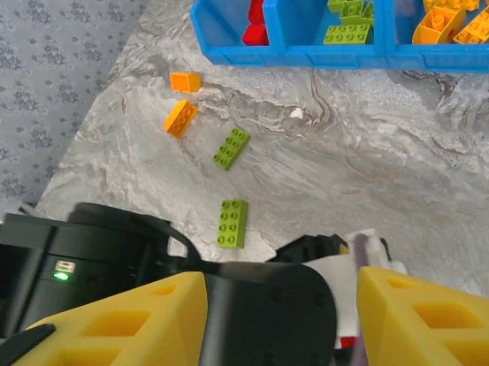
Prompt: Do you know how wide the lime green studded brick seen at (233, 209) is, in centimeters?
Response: The width of the lime green studded brick seen at (233, 209) is 3.5 centimeters.

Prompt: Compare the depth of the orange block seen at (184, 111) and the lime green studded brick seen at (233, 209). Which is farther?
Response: From the camera's viewpoint, the farther of the orange block seen at (184, 111) and the lime green studded brick seen at (233, 209) is the orange block.

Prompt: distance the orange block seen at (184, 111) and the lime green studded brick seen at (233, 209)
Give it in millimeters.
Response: Straight-line distance, the orange block seen at (184, 111) to the lime green studded brick seen at (233, 209): 212 millimeters.

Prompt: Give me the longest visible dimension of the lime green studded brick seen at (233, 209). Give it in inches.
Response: In the real world, the longest dimension of the lime green studded brick seen at (233, 209) is about 2.5 inches.

